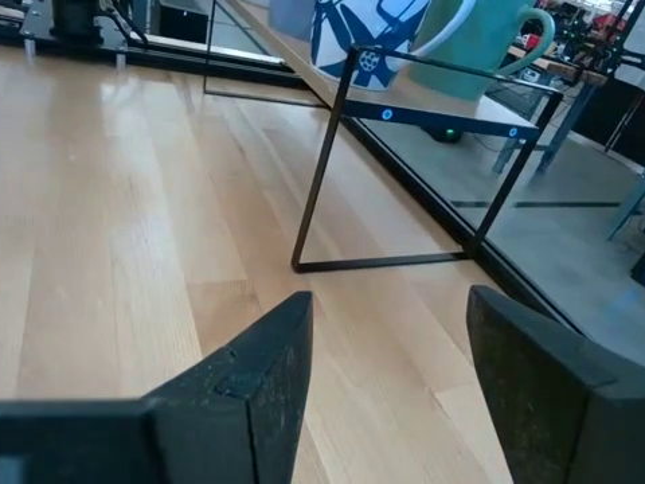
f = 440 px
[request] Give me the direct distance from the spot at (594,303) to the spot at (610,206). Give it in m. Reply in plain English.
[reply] A straight line from the spot at (594,303) to the spot at (610,206) would be 1.69 m long.
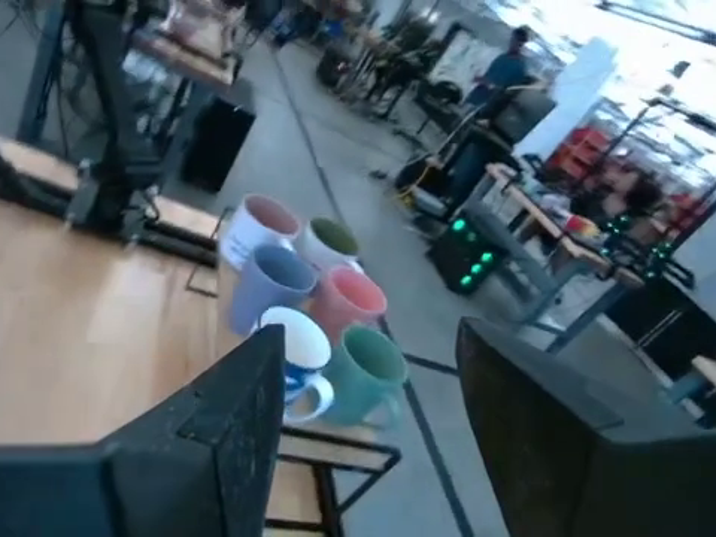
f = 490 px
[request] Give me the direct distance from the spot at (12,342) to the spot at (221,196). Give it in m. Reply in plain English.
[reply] A straight line from the spot at (12,342) to the spot at (221,196) would be 2.33 m long.
